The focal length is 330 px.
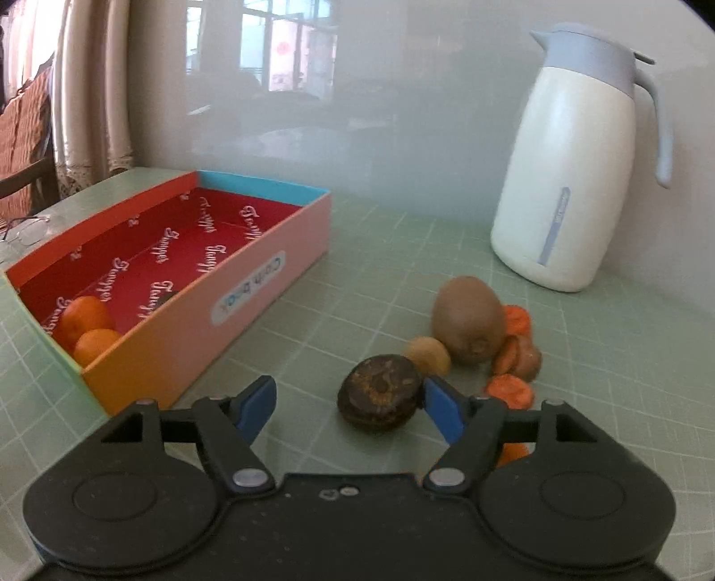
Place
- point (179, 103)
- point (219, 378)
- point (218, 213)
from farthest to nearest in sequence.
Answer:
point (179, 103) → point (218, 213) → point (219, 378)

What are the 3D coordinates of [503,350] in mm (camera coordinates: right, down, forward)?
(92, 28, 183)

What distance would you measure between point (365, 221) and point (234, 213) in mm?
145

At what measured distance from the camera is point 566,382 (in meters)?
0.192

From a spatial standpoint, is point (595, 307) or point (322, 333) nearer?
point (322, 333)

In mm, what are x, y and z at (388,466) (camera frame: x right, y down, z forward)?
(18, 77, 145)

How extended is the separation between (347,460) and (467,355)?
90 millimetres

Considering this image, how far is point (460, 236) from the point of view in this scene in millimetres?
359

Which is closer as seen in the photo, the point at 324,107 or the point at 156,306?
the point at 156,306

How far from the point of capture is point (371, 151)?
1.373 feet

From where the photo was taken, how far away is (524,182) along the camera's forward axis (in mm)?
263

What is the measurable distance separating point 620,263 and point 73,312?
22.14 inches

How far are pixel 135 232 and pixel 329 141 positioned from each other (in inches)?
11.50

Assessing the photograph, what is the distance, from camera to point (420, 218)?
1.283 ft

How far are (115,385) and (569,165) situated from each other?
1.132 ft

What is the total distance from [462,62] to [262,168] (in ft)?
1.133

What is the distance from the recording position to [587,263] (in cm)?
26.0

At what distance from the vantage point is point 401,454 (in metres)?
0.150

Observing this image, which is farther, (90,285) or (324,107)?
(324,107)

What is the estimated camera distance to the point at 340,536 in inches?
1.68

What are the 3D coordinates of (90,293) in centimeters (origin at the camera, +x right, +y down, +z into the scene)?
(-22.0, -0.9, 22.1)

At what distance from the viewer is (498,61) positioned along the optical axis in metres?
0.288

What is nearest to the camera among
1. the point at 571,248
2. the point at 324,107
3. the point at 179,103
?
the point at 571,248
